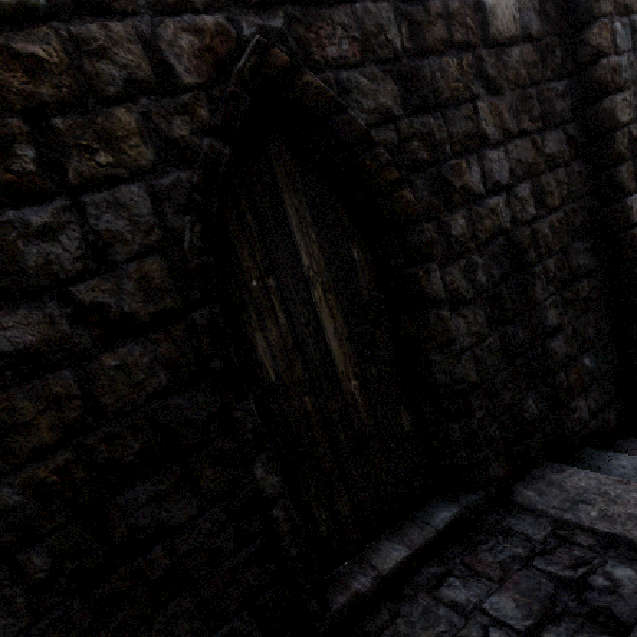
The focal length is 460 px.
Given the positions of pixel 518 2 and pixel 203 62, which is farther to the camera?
pixel 518 2

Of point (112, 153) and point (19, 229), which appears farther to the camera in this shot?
point (112, 153)

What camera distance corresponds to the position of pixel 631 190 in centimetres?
501

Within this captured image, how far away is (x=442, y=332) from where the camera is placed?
13.4 ft

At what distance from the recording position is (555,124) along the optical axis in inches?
191

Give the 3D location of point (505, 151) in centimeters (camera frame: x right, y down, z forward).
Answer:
(183, -160, 447)

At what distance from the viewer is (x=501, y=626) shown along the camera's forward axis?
3.14 m

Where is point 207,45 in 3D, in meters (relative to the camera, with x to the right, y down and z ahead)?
(-0.65, -1.65, 3.03)

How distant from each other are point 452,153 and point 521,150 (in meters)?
0.98

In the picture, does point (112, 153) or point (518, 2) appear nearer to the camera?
point (112, 153)

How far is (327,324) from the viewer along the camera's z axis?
152 inches

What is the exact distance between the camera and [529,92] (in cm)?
464

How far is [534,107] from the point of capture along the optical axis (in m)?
4.68

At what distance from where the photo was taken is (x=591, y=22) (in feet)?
15.6

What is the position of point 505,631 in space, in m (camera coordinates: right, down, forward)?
(1.38, 2.30, 3.09)

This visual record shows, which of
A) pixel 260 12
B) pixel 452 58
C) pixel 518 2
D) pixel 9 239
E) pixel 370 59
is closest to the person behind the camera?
pixel 9 239

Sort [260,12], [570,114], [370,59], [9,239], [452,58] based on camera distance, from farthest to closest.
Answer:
1. [570,114]
2. [452,58]
3. [370,59]
4. [260,12]
5. [9,239]

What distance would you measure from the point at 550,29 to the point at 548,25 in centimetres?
4

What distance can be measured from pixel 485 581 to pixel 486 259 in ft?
9.44

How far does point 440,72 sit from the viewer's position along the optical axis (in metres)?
4.04

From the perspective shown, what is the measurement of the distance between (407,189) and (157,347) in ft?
7.54

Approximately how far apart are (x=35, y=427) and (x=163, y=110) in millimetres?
1949

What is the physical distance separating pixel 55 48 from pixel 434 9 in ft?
9.62
